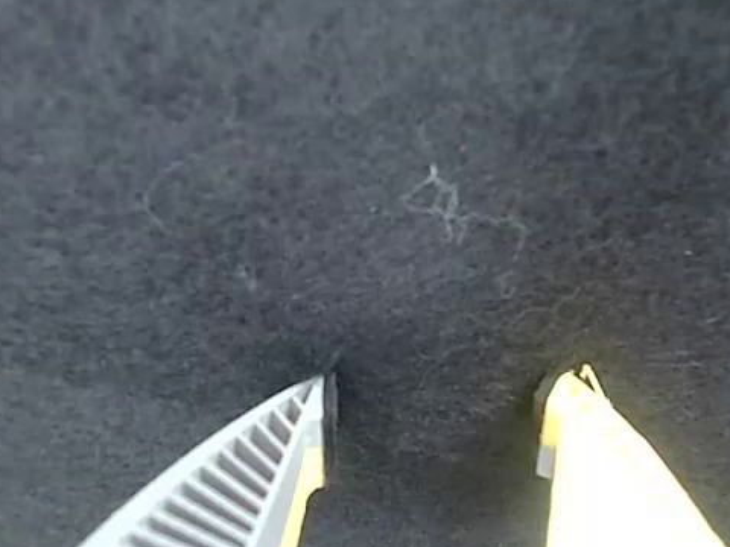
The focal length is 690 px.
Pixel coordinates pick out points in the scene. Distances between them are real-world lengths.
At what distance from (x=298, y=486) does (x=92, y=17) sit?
0.07m

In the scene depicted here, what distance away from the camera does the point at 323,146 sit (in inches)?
3.57

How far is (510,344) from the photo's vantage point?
4.30 inches

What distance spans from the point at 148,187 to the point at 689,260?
78 mm

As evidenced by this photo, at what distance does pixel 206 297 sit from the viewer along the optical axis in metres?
0.10

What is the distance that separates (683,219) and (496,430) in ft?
0.15

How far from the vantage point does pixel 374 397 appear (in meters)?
0.11

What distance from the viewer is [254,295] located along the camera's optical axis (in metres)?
0.10

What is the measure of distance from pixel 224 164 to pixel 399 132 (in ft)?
0.08

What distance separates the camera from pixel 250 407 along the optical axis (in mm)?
114

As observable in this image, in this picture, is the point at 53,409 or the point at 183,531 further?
the point at 53,409

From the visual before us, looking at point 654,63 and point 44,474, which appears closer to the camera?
point 654,63

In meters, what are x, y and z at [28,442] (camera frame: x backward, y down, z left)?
(-0.119, 0.029, 0.058)

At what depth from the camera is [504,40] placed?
0.277 feet

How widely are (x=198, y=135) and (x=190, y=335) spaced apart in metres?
0.03

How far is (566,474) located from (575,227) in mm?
34

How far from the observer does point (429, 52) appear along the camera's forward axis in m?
0.09

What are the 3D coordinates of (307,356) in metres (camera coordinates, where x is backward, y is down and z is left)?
(-0.109, 0.013, 0.009)

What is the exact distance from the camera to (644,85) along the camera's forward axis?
8.8 cm

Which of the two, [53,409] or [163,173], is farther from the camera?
[53,409]

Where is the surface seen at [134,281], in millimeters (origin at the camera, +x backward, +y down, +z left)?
(-102, 1, 34)
